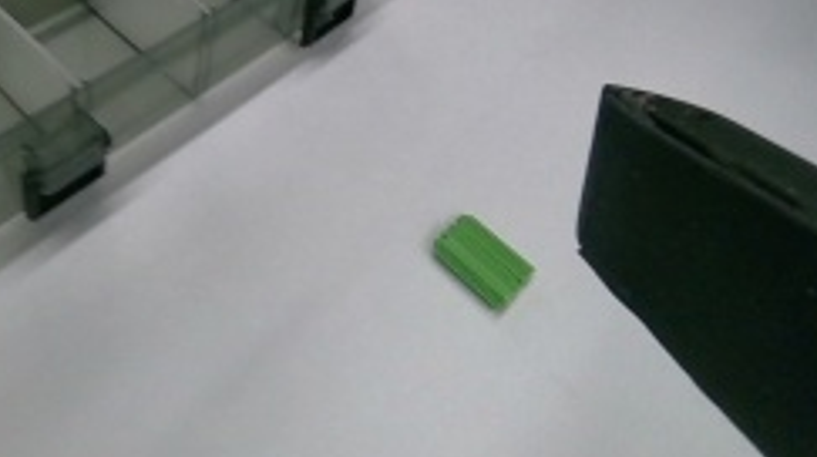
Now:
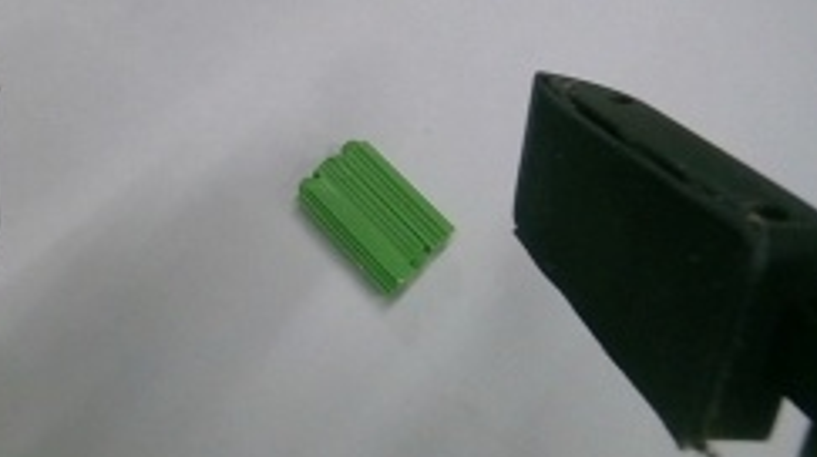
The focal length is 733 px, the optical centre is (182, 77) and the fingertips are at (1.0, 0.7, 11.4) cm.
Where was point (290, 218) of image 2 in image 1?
[429, 263]
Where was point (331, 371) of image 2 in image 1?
[467, 357]
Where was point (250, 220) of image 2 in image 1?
[403, 265]
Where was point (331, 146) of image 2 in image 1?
[449, 218]
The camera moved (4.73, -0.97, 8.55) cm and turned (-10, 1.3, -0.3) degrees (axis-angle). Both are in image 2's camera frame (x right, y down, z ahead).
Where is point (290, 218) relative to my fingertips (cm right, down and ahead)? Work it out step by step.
Match in image 1: (429, 263)
Lens distortion: small
Without the rotation = (429, 263) rotated by (10, -1.3, 0.3) degrees = (403, 132)
Parallax in x = 403 - 290 = 113 px
Pixels from centre = 403 - 182 = 221 px
Depth = (focal length * move right - pixels from centre * move ahead) / parallax = (733 * 4.73 - 221 * 8.55) / 113 = (3467.09 - 1889.55) / 113 = 1577.54 / 113 = 14.0 cm
Right of the camera = (x - centre x) * depth / focal length = (290 - 182) * 14.0 / 733 = 2.1 cm
Down from the camera = (y - centre y) * depth / focal length = (218 - 77) * 14.0 / 733 = 2.7 cm
From the fingertips = (right, down, depth) - fingertips = (2.1, 2.7, 14.0) - (1.0, 0.7, 11.4) = (1.1, 2.0, 2.6) cm
Is that point where the fingertips would close? no
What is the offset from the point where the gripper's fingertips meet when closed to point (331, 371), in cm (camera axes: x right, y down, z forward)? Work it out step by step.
Match in image 1: (467, 357)
Lens distortion: small
Without the rotation = (467, 357) rotated by (10, -1.3, 0.3) degrees = (434, 218)
Parallax in y = 218 - 371 = -153 px
Pixels from centre = 218 - 77 = 141 px
Depth = (focal length * move down - pixels from centre * move ahead) / parallax = (733 * (-0.97) - 141 * 8.55) / (-153) = (-711.01 - 1205.55) / (-153) = -1916.56 / (-153) = 12.5 cm
Right of the camera = (x - centre x) * depth / focal length = (331 - 182) * 12.5 / 733 = 2.5 cm
Down from the camera = (y - centre y) * depth / focal length = (371 - 77) * 12.5 / 733 = 5.0 cm
From the fingertips = (right, down, depth) - fingertips = (2.5, 5.0, 12.5) - (1.0, 0.7, 11.4) = (1.5, 4.3, 1.1) cm
Is that point where the fingertips would close? no
